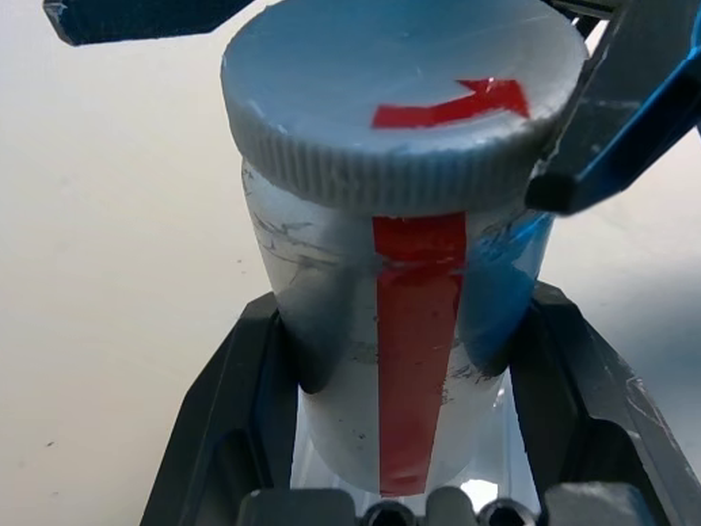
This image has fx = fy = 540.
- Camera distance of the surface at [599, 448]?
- Estimated at 3.0 in.
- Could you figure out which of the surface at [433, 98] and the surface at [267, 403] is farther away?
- The surface at [267, 403] is the farther one.
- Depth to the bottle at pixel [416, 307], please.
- It's about 3.1 in away.
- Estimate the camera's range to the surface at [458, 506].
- Close to 2.4 in.
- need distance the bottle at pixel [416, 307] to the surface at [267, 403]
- Best guess: 1.2 in.
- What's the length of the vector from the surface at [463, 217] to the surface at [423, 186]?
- Roughly 0.3 in.
